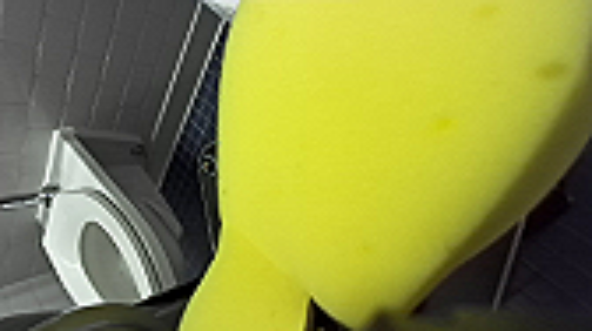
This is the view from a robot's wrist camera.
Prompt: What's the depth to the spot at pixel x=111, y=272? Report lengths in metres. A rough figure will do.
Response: 0.92 m

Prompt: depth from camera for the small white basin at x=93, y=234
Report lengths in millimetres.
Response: 892 mm

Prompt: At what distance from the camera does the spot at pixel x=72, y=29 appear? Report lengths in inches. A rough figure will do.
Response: 31 in

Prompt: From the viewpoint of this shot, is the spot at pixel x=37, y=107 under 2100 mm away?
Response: yes

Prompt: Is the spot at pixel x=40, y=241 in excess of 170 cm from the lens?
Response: no

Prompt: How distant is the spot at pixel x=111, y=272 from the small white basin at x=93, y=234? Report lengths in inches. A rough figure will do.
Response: 5 in

